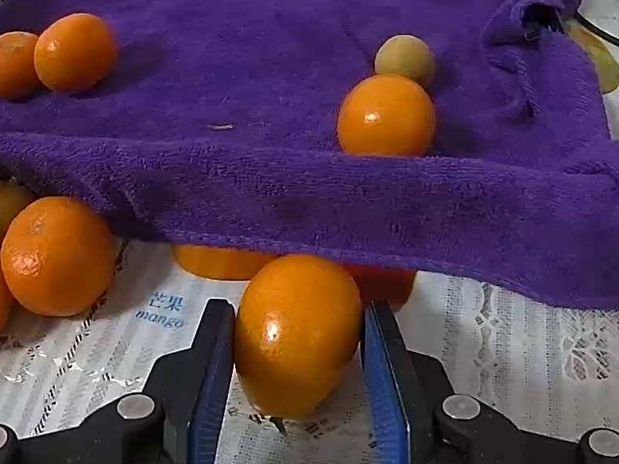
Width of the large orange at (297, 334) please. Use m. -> 0.029
